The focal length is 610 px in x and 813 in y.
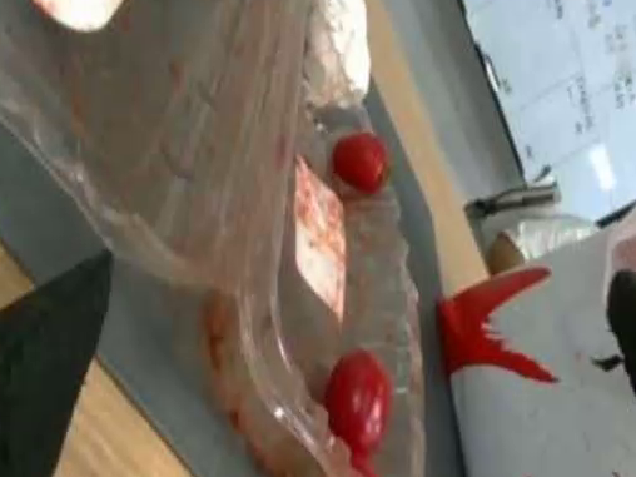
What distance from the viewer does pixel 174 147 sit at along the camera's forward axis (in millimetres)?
187

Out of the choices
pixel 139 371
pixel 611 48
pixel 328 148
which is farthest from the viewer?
pixel 611 48

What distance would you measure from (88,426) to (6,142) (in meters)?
0.050

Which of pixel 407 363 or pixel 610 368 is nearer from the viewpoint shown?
pixel 407 363

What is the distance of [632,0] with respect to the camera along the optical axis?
8.824 feet

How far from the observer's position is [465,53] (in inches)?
122.04

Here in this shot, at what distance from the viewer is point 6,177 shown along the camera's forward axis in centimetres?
12.9

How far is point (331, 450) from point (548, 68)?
3.092 metres

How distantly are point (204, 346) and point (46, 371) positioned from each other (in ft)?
0.272

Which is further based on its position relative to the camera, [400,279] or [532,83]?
[532,83]

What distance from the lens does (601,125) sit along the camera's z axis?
117.08 inches

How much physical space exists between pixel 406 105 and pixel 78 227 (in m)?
0.545

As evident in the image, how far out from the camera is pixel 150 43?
194mm

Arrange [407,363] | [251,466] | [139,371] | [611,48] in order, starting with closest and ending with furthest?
[139,371] → [251,466] → [407,363] → [611,48]

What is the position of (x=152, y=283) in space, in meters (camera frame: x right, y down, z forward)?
(-0.045, 0.009, 0.163)

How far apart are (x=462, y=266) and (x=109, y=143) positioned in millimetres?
582

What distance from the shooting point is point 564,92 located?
3039mm

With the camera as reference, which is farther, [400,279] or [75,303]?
[400,279]

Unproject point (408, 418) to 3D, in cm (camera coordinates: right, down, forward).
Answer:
(3.4, 5.1, 22.5)

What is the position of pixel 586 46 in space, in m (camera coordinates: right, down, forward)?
(1.223, -0.652, 2.815)

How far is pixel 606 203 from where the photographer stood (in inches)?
130.66

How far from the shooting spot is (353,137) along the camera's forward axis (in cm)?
30.5

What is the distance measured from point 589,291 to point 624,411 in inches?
2.97
